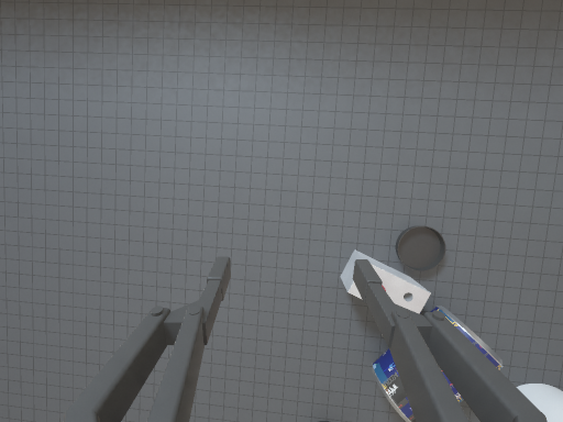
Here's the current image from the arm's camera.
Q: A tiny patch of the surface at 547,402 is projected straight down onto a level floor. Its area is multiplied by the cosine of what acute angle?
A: 86 degrees
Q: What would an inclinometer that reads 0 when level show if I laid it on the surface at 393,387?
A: 50 degrees
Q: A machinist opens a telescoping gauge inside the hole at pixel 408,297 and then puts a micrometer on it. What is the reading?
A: 10 mm
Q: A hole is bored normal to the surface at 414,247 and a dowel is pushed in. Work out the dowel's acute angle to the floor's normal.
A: 0 degrees
